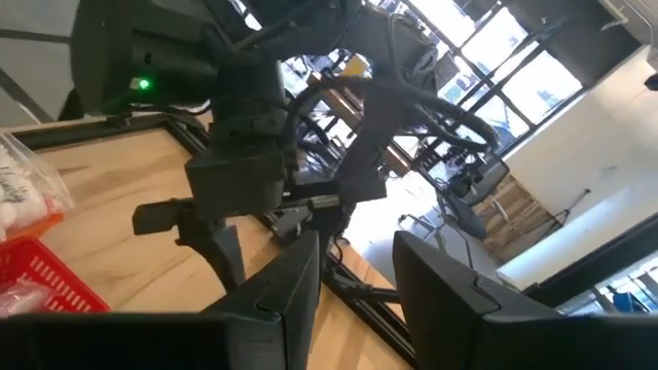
Q: how far are the fingertips from the orange basket near x=31, y=263?
(a) 5 in
(b) 27 in
(c) 15 in
(d) 8 in
c

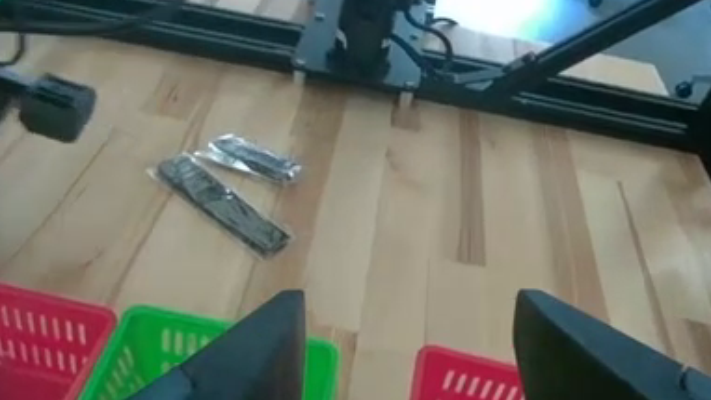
Q: how far are the fingertips from the green basket near x=160, y=335?
(a) 3 in
(b) 4 in
(c) 10 in
(d) 6 in
c

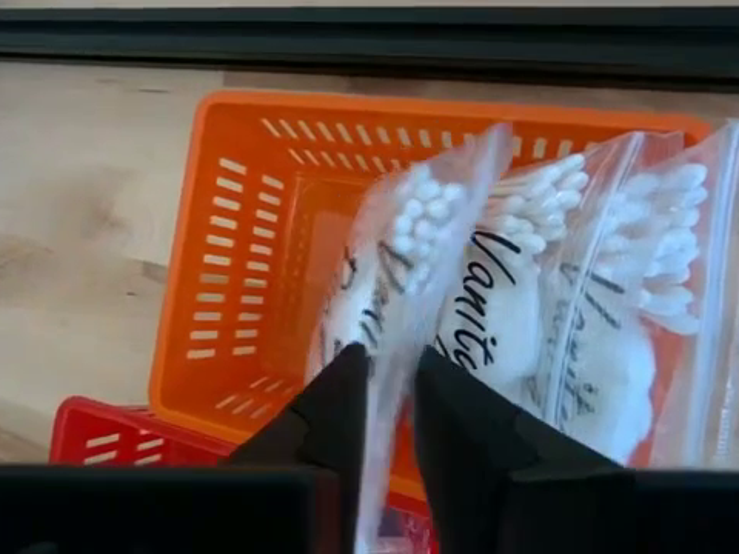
Q: how far are the fingertips from the orange basket near x=290, y=151?
(a) 4 in
(b) 10 in
a

